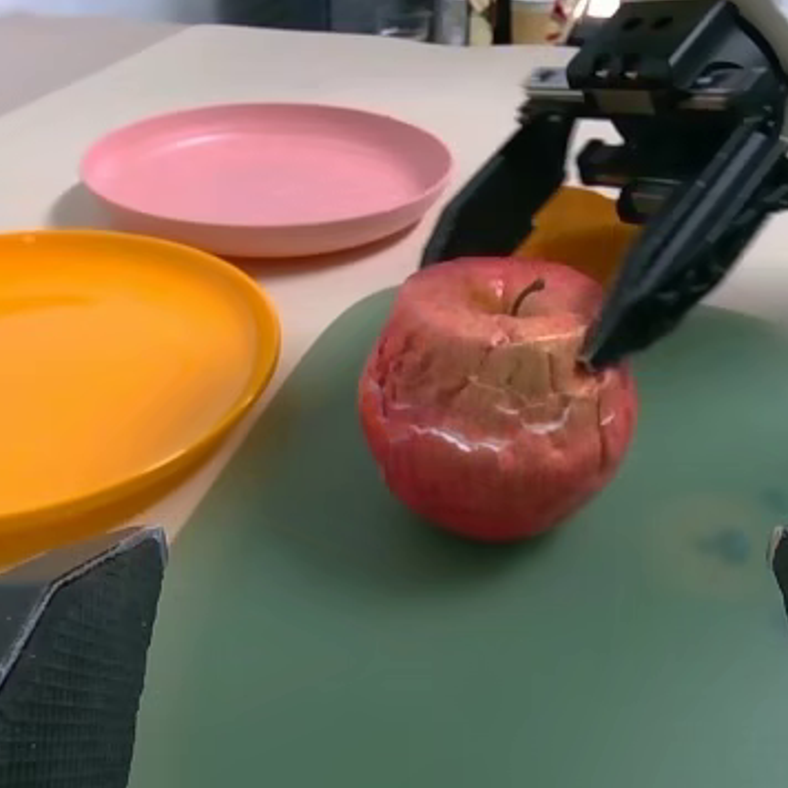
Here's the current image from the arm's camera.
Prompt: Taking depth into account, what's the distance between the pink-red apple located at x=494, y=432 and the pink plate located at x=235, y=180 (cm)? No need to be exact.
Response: Just about 32 centimeters.

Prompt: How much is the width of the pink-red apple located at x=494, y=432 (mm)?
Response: 58 millimeters

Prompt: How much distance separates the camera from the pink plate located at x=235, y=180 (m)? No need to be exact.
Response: The camera is 0.48 meters from the pink plate located at x=235, y=180.

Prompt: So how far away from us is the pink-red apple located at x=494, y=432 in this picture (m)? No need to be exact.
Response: The camera is 0.21 meters from the pink-red apple located at x=494, y=432.

